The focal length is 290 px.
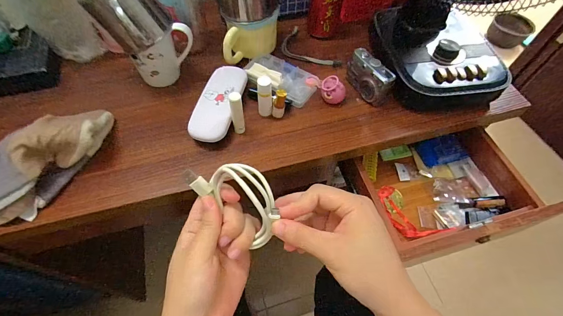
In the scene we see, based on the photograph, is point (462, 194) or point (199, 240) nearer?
point (199, 240)

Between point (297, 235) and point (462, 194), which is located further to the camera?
point (462, 194)

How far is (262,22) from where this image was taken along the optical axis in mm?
512

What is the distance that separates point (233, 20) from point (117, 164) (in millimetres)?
301

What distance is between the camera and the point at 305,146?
1.500ft

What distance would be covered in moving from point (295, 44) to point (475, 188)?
0.45m

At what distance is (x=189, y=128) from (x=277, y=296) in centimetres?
77.5

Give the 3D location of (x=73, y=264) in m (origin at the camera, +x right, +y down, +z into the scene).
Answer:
(-0.433, 0.221, 0.605)

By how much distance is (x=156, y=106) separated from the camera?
50.5 cm

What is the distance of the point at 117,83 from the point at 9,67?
0.16m

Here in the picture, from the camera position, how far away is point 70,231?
599 mm

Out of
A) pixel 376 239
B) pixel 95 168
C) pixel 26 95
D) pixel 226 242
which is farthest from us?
pixel 26 95

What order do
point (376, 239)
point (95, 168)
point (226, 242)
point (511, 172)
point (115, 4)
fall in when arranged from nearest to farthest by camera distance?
point (376, 239) → point (226, 242) → point (115, 4) → point (95, 168) → point (511, 172)

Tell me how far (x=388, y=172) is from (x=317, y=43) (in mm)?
296

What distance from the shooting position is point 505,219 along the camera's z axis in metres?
0.43

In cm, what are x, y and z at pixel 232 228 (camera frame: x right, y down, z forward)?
(-4.3, 6.2, 25.6)

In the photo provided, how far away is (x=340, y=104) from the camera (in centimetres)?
50.5

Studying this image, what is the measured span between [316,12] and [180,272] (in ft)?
1.67

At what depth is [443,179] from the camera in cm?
57.5

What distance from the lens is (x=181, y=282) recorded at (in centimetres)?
23.1

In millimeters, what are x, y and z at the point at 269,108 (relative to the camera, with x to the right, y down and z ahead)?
(-20, -80, 467)

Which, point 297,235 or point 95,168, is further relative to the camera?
point 95,168

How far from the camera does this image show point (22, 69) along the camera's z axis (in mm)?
481
